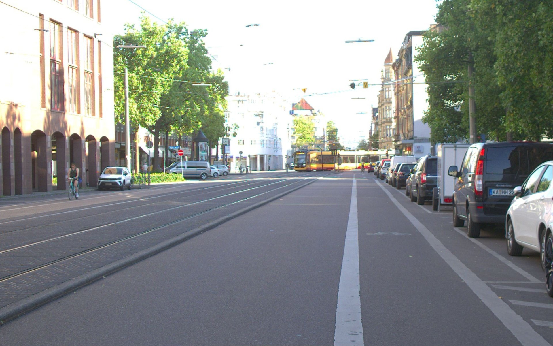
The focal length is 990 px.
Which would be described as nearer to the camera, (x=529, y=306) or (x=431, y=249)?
(x=529, y=306)

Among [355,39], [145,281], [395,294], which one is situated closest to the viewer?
[395,294]

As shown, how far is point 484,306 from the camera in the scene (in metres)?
10.2

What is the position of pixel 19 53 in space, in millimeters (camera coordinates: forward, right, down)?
(53724, -13899, -6262)

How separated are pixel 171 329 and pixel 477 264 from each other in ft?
21.8

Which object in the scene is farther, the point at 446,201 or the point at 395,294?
the point at 446,201

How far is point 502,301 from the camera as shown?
1055 cm

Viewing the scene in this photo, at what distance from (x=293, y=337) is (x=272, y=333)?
0.82ft

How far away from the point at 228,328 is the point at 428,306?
239cm

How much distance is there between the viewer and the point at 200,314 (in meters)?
9.70

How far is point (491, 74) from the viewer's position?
46.2m

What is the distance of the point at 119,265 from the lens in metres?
13.5

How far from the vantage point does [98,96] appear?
68.3 meters

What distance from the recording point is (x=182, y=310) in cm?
999

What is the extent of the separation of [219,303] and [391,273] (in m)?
3.35

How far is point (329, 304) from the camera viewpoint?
10.4 meters

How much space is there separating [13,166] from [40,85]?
5259mm

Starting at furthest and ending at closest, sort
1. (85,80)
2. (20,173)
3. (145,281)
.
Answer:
1. (85,80)
2. (20,173)
3. (145,281)

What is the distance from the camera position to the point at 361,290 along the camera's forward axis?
11531 mm

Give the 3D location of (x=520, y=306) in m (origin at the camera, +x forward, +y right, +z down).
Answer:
(10.16, 2.53, 1.41)

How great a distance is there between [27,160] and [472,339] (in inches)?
1880

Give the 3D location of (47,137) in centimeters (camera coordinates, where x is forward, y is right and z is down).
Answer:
(5785, -1335, -185)
